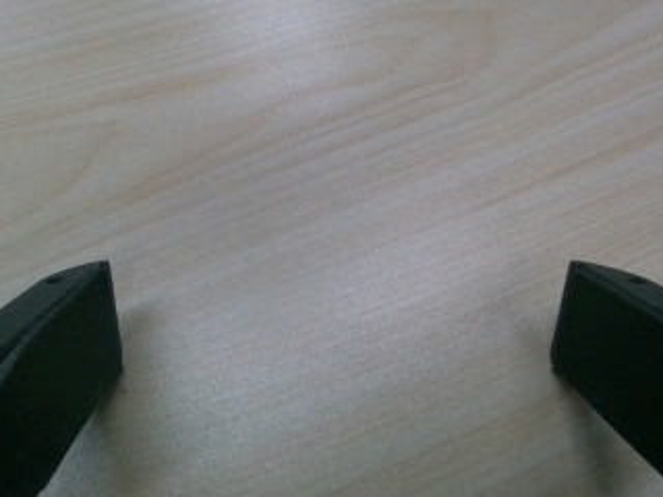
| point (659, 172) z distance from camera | 0.138 m. |
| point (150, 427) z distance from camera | 0.096 m. |
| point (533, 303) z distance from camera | 0.117 m. |
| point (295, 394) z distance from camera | 0.102 m. |
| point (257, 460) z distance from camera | 0.096 m. |
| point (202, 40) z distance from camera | 0.150 m. |
